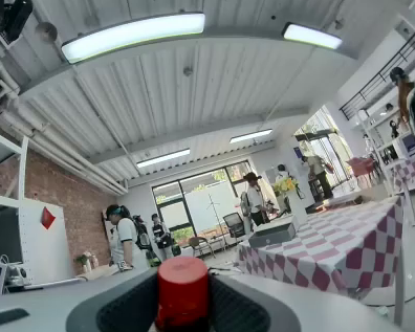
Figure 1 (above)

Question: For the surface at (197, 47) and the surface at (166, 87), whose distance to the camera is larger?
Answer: The surface at (166, 87)

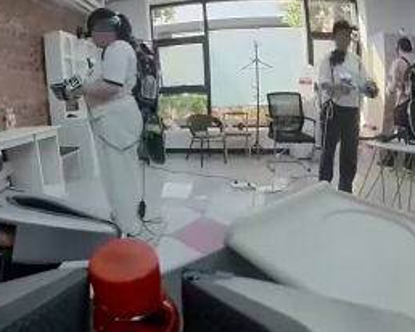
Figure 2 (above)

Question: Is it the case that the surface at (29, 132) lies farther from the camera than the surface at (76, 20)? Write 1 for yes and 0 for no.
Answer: 0

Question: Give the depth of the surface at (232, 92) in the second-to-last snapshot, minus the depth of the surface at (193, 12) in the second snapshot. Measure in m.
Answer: -0.78 metres

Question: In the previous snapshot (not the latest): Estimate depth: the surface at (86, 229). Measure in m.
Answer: About 2.27 metres

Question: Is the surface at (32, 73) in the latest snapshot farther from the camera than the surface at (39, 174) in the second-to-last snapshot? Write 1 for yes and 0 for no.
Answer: 1

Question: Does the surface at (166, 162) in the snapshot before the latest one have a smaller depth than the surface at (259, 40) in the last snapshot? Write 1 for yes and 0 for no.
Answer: 0

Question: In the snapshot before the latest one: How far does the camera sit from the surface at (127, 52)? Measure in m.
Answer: About 1.33 metres

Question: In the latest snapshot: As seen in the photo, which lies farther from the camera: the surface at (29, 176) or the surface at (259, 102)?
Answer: The surface at (259, 102)

